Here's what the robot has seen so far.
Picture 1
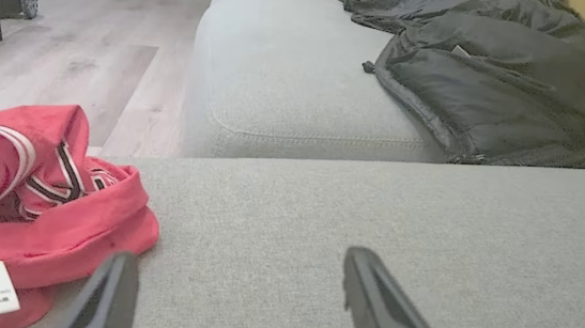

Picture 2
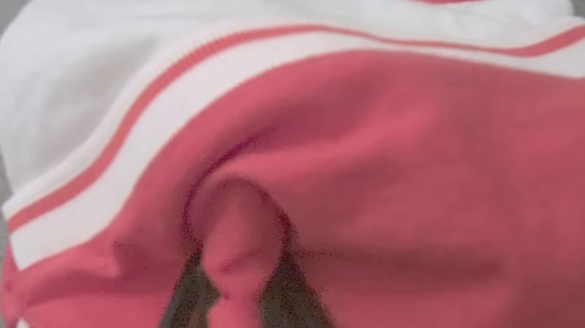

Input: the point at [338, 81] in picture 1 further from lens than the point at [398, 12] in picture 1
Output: no
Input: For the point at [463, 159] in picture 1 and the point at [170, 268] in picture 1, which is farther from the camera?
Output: the point at [463, 159] in picture 1
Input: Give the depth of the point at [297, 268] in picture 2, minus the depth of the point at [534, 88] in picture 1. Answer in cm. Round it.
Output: -62 cm
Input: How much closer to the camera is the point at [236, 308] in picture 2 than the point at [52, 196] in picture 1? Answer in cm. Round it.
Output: 22 cm
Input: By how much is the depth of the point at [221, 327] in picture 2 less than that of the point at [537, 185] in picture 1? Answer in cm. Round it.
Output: 43 cm
